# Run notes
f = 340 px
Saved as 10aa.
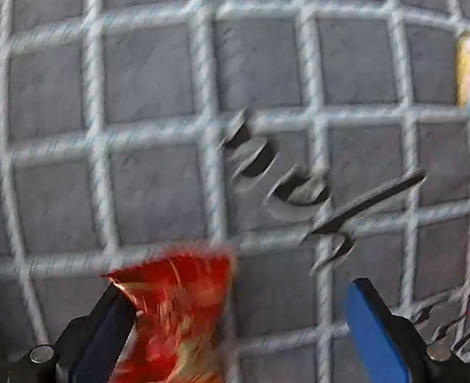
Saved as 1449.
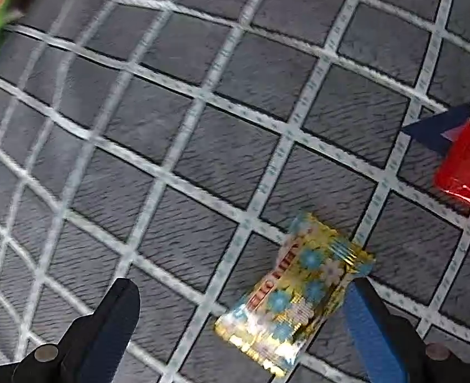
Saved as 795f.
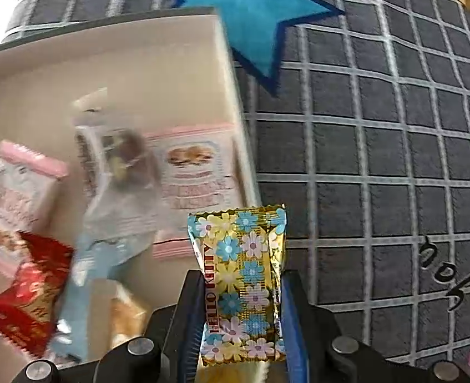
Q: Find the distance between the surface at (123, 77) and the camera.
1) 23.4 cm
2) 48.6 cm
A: 1
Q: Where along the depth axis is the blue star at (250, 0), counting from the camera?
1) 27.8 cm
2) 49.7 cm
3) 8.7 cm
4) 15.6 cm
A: 1
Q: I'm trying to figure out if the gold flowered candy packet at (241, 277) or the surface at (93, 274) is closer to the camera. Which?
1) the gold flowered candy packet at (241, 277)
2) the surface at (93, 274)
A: 1
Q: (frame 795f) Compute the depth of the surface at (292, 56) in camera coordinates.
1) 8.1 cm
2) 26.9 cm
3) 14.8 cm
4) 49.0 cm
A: 2
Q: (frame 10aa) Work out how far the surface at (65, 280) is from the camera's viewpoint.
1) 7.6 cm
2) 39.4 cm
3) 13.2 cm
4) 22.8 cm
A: 3
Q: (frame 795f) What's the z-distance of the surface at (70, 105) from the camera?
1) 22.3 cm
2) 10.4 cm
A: 1
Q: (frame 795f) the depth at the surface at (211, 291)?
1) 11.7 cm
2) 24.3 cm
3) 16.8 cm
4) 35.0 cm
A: 1
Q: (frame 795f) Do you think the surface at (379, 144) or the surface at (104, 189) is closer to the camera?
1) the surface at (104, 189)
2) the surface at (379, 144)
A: 1
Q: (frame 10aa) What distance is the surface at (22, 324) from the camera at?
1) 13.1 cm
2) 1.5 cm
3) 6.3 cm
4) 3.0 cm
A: 1
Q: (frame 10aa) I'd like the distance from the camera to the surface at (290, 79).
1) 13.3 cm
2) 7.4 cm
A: 1
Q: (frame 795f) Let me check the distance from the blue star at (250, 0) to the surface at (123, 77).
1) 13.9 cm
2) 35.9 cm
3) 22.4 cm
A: 1
